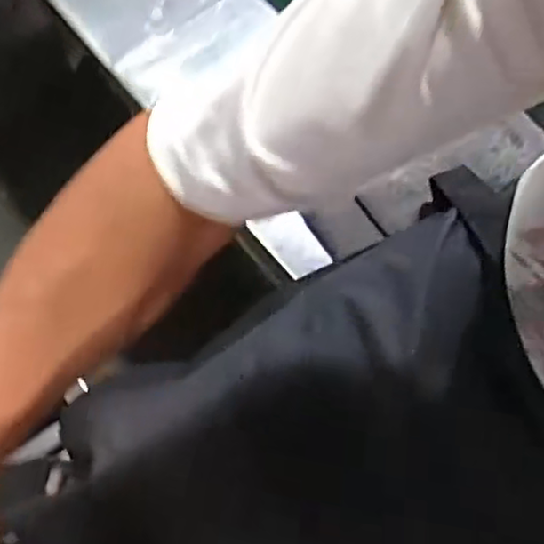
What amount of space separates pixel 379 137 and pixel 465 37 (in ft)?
0.157

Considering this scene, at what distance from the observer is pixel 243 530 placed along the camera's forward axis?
611 mm

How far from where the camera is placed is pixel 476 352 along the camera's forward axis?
23.44 inches

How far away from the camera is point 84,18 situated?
2.635 feet

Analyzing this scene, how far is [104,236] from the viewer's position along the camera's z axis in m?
0.322

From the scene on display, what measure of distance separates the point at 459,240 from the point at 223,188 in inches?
13.41

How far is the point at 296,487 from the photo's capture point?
621 mm

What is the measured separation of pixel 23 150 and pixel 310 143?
1268 mm

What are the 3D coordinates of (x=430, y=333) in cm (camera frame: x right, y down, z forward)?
(12.5, 4.8, 59.8)

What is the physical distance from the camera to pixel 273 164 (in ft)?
0.969

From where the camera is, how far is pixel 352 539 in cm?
61.5

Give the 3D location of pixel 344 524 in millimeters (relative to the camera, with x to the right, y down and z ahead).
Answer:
(55, 216, 618)

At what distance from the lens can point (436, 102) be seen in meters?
0.273

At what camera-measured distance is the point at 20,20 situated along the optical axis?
1283mm

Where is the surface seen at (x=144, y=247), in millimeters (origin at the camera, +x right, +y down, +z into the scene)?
(-66, -13, 327)
